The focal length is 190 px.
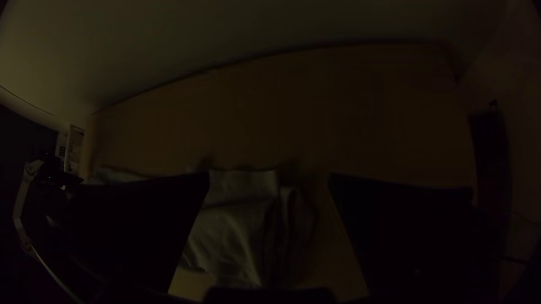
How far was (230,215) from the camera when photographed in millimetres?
264

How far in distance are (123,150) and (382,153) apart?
58.1 cm

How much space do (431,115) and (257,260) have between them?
1.132 feet

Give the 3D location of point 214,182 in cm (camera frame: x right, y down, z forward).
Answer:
(-9.1, 9.0, 30.2)

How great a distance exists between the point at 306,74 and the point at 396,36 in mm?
213

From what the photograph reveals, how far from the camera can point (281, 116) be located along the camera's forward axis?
1.008 ft

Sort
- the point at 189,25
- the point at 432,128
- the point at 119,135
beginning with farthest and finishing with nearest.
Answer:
the point at 119,135 → the point at 189,25 → the point at 432,128

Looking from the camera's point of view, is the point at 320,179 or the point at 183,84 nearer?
the point at 320,179

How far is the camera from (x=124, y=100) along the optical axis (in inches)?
18.90

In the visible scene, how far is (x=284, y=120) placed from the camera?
304 mm

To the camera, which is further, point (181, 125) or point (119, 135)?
point (119, 135)

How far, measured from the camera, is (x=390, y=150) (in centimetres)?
24.2

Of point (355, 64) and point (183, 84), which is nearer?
point (355, 64)

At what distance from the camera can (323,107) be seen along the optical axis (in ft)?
0.957

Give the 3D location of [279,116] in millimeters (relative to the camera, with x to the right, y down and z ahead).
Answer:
(15, -20, 308)

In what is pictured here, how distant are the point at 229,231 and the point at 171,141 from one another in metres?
0.217

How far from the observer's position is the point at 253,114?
32.2cm

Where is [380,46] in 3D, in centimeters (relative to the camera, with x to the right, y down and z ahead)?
(20.4, -15.2, 29.2)

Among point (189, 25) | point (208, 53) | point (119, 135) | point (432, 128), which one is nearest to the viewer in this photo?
point (432, 128)

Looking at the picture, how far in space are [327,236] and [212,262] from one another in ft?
0.592

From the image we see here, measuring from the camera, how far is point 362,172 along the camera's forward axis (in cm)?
24.7

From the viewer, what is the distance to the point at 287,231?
9.62 inches

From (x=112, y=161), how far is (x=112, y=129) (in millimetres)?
108
